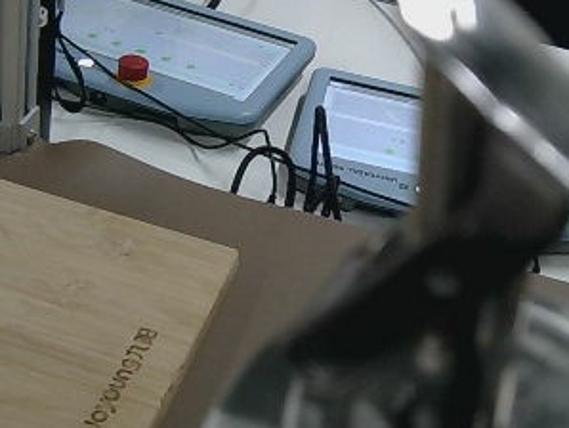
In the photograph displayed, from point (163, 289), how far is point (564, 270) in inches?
16.40

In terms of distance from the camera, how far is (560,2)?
5.523ft

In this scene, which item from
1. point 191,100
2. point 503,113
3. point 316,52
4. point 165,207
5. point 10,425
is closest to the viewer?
point 503,113

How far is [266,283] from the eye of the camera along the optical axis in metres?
0.533

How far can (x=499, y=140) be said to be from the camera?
0.198m

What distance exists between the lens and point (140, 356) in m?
0.449

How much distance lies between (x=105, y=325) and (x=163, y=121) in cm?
39.6

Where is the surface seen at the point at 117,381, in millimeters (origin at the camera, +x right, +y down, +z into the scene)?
(-79, 79, 433)

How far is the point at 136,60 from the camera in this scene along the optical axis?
839 mm

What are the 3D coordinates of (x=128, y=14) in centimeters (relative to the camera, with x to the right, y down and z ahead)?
(-17.1, -21.9, 97.1)

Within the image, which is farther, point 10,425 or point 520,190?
point 10,425

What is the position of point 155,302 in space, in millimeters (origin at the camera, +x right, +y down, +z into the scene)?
(-68, 47, 480)

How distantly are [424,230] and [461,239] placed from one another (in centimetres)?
1.1

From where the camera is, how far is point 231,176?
799 millimetres

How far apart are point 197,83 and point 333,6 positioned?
0.371m

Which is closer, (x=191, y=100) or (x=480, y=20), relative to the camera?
(x=480, y=20)

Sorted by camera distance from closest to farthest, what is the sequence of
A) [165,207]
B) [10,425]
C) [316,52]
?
1. [10,425]
2. [165,207]
3. [316,52]

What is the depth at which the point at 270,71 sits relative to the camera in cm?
90.7

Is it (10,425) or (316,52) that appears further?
(316,52)

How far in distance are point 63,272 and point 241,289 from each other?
0.333 feet

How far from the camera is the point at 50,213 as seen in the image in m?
0.525

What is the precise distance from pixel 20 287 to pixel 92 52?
17.88 inches

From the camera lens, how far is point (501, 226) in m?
0.211
